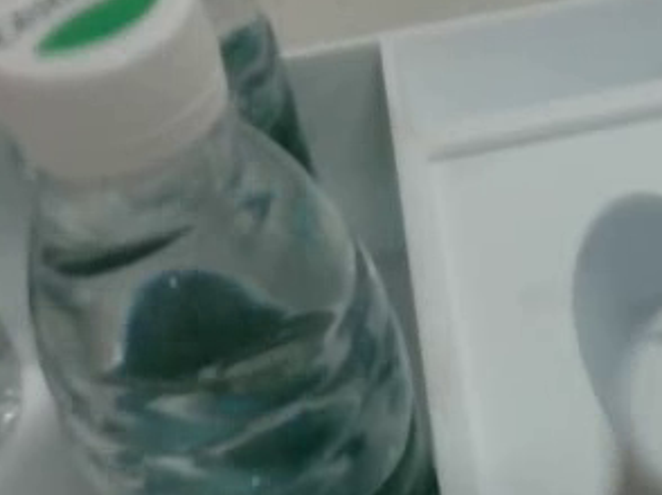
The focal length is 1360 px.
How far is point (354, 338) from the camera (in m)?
0.223
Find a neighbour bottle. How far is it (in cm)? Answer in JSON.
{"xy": [219, 340], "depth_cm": 20.9}
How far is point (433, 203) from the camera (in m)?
0.317
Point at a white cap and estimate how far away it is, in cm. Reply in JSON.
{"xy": [95, 43], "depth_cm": 17.8}
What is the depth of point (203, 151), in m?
0.193
